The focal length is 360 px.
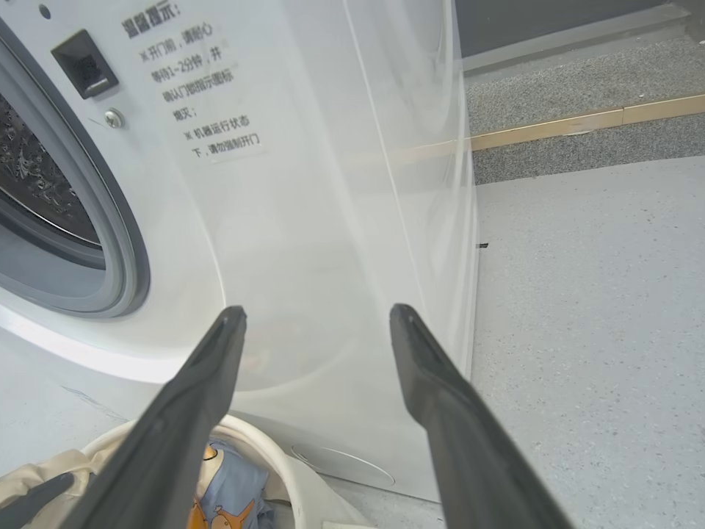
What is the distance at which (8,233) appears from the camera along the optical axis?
0.344m

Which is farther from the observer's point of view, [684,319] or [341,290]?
[684,319]

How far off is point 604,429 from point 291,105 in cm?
49.2

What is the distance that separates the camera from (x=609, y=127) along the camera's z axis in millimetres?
700

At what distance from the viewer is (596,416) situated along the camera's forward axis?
43.2cm

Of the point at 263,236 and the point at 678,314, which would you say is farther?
the point at 678,314

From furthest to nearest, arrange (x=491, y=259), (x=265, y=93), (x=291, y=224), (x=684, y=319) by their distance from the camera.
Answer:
1. (x=491, y=259)
2. (x=684, y=319)
3. (x=291, y=224)
4. (x=265, y=93)

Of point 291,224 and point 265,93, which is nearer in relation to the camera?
point 265,93

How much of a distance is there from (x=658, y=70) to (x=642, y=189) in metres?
0.240

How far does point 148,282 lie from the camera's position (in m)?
0.260

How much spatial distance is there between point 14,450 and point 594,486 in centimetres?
102.0

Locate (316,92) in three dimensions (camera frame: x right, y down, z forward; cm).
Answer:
(-1.1, -5.4, 11.1)

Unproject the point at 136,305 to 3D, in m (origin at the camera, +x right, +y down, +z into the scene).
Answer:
(-0.187, 0.036, 0.295)

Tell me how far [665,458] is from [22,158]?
772 mm

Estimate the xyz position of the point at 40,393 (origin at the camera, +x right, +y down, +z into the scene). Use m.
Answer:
(-0.759, 0.316, 0.793)

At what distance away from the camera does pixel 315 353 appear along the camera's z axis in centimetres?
21.8

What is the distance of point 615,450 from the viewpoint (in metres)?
0.402

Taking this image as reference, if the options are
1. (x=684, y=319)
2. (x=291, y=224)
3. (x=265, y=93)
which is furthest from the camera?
(x=684, y=319)

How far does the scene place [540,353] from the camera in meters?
0.504

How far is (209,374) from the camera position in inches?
3.03

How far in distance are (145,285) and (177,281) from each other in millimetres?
43

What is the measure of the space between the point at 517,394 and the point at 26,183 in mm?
642

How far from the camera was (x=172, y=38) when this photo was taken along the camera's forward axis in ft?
0.335
